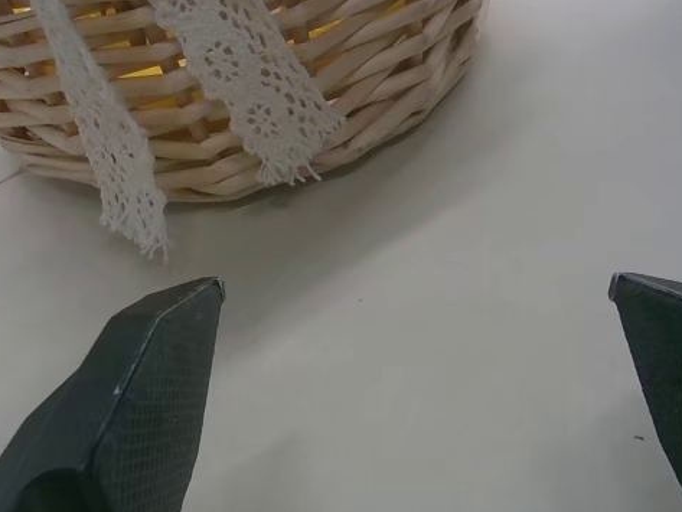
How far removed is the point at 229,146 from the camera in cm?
16.7

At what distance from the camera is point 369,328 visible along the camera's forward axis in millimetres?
152

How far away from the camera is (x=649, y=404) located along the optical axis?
0.09m

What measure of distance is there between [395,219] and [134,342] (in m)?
0.12

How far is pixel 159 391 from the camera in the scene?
0.07 metres

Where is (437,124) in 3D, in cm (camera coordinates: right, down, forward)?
(3.5, -4.7, 20.4)

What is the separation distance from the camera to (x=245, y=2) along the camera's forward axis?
0.13 meters

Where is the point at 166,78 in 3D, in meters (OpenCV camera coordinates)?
(-0.047, -0.048, 0.153)

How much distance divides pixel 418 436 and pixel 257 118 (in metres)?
0.09

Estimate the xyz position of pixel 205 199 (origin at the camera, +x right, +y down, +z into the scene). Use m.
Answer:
(-0.043, -0.018, 0.182)

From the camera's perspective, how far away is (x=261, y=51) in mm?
141

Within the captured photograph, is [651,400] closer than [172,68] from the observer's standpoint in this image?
Yes

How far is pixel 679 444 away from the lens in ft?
0.27

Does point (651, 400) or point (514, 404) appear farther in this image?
point (514, 404)

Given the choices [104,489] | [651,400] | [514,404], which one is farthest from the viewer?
[514,404]

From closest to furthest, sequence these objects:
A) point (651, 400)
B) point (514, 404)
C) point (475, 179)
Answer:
point (651, 400) → point (514, 404) → point (475, 179)

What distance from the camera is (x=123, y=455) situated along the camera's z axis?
63mm

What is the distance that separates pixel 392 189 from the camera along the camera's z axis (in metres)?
0.19

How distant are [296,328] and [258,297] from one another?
0.057 feet

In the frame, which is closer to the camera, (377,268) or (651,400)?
(651,400)

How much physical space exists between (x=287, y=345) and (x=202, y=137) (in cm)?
6.4

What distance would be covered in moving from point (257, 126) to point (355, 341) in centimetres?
6.3

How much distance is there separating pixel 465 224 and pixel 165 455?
0.395 feet
